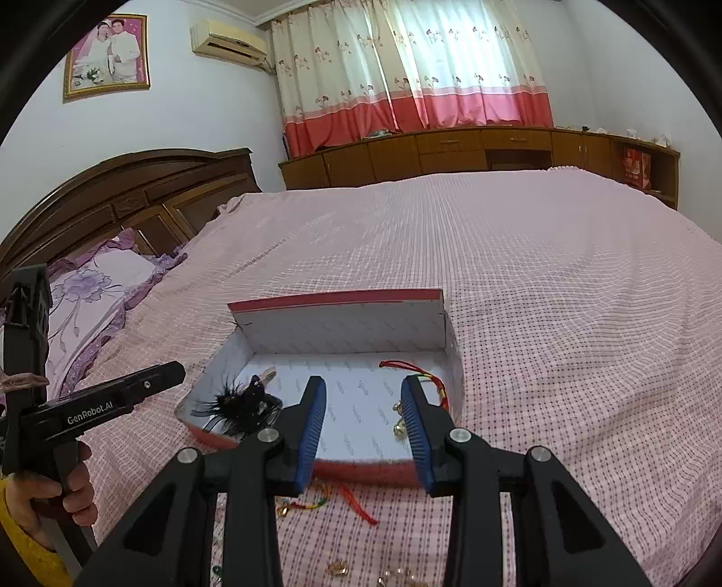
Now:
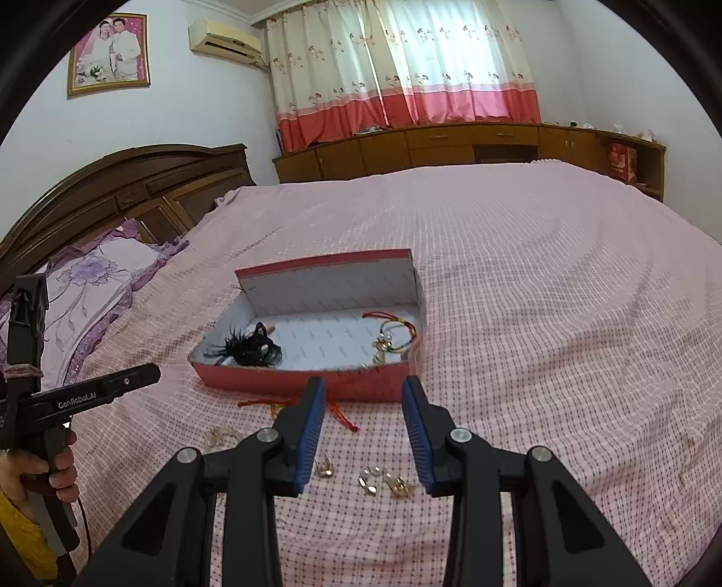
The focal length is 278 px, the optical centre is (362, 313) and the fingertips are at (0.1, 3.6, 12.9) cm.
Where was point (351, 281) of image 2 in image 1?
[366, 322]
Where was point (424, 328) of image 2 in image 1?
[456, 388]
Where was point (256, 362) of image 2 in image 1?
[253, 426]
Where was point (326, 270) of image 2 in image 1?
[337, 309]
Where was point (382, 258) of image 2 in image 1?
[405, 299]
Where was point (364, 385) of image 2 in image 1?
[386, 475]
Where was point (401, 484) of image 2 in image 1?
[425, 585]
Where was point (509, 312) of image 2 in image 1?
[553, 365]
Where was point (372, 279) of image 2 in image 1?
[392, 321]
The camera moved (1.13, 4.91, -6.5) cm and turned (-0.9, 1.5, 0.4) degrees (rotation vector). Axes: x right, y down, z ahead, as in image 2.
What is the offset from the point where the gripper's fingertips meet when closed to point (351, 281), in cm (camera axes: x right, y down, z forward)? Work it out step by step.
Same point in image 1: (366, 322)
Lens distortion: small
Without the rotation = (366, 322) rotated by (0.9, -1.5, -0.4) degrees = (359, 318)
Disparity in y = 318 - 281 = 37 px
Pixels from centre = 318 - 313 = 5 px
Depth = (focal length × move down - pixels from centre × move ahead) / disparity = (278 × 4.91 - 5 × (-6.5)) / 37 = (1364.98 - (-32.5)) / 37 = 1397.48 / 37 = 37.8 cm
Right of the camera = (x - centre x) × depth / focal length = (351 - 362) × 37.8 / 278 = -1.5 cm
Down from the camera = (y - centre y) × depth / focal length = (281 - 313) × 37.8 / 278 = -4.4 cm
From the fingertips = (right, down, depth) - fingertips = (-1.5, -4.4, 37.8) - (0.1, 3.6, 12.9) = (-1.6, -8.0, 24.9) cm
Between the fingers? no
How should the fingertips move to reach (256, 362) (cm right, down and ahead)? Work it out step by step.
Same point in image 1: (253, 426)
Lens distortion: too large to triangulate
Depth ≈ 30.2 cm
Right of the camera ≈ -12.2 cm
Down from the camera ≈ 5.7 cm
From the fingertips = (right, down, depth) - fingertips = (-12.2, 5.7, 30.2) - (0.1, 3.6, 12.9) = (-12.3, 2.1, 17.3) cm
Between the fingers? no
